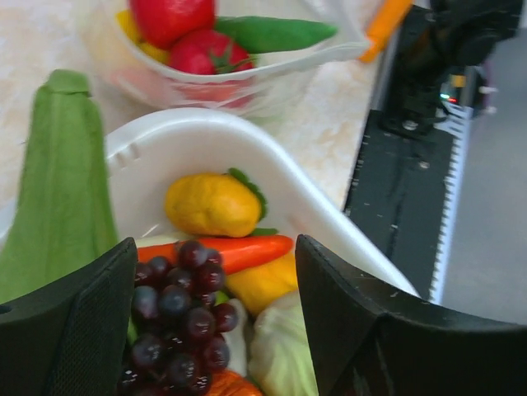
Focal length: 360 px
required lateral move for the long green pod:
Left.
the long green pod distance along gripper axis:
4.4 cm.
